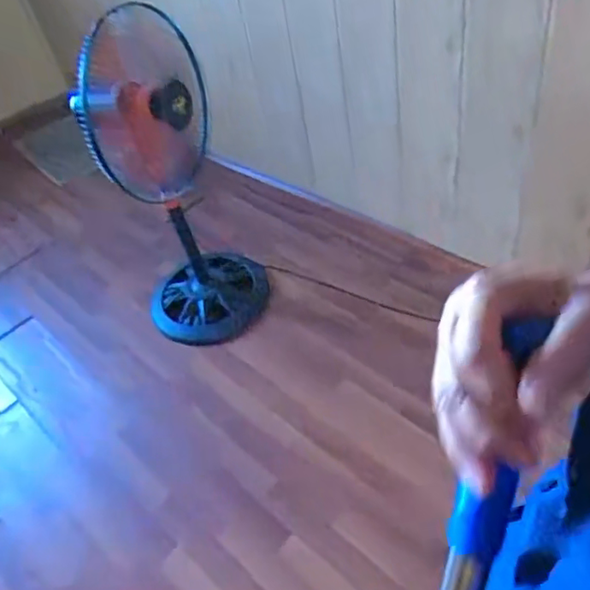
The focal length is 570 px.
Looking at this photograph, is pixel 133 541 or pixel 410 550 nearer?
pixel 410 550

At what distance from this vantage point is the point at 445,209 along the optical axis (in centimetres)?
194.0

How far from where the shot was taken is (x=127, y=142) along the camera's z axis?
53.60 inches

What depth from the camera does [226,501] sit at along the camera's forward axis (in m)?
1.50

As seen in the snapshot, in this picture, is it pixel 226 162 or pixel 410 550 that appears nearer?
pixel 410 550

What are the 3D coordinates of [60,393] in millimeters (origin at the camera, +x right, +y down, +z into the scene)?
(-662, 277, 1647)

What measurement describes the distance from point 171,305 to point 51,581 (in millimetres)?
777

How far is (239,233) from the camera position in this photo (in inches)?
75.16

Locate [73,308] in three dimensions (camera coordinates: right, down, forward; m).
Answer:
(-0.712, 0.041, 1.867)

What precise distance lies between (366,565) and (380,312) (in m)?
0.73

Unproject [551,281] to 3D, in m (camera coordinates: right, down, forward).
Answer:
(0.127, -0.007, 0.283)

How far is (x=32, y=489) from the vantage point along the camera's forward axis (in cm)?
148.3

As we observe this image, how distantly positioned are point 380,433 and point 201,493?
0.51m

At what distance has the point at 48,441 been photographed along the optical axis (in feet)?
5.11

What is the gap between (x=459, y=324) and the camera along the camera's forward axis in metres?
0.28

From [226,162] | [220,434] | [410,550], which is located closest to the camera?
[410,550]

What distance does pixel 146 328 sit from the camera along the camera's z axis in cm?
179.0

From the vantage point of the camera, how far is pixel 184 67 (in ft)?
4.65

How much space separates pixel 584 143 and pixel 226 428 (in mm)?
1185

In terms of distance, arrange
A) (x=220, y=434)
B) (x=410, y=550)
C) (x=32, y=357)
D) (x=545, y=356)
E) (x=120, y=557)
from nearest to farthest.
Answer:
(x=545, y=356), (x=410, y=550), (x=120, y=557), (x=220, y=434), (x=32, y=357)

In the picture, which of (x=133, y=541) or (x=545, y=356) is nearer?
(x=545, y=356)

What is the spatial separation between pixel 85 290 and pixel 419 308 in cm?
107.6

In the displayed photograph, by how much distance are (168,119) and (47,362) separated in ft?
2.79
